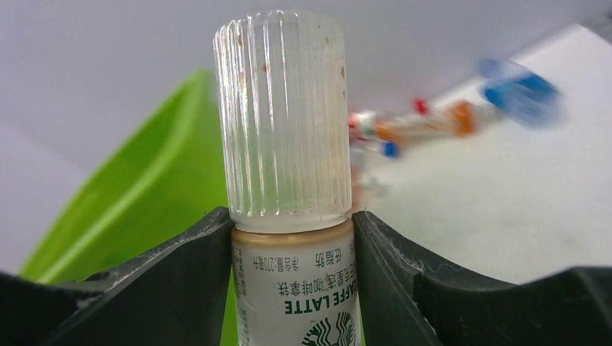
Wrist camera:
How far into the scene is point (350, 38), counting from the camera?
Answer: 61.9 cm
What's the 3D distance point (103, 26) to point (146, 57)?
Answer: 9.2 cm
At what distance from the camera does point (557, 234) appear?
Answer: 38.9 cm
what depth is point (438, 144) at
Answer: 60.2 cm
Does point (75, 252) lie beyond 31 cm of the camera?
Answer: No
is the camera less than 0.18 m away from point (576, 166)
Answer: No
